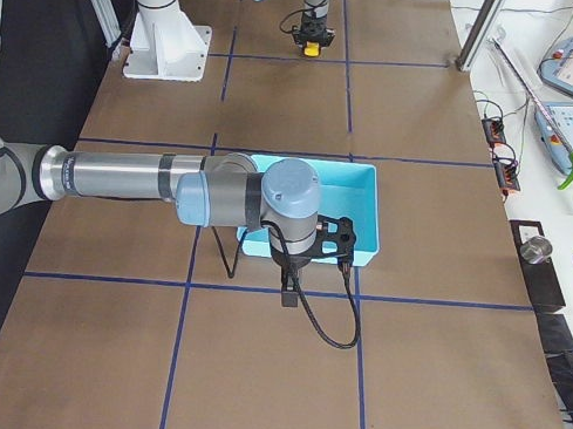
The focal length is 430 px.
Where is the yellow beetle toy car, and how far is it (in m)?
(312, 48), 1.458 m
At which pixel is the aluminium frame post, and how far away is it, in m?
(495, 9), 1.245 m
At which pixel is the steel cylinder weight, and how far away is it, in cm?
(536, 250), 108.4 cm
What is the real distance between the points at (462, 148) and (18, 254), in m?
1.28
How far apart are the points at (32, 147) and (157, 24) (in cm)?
72.4
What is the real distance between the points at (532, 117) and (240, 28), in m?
1.05
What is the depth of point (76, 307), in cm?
99.3
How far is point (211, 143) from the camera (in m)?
1.26
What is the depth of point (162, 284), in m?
1.02
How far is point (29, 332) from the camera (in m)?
0.96
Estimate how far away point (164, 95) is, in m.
1.37
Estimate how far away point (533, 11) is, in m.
1.80
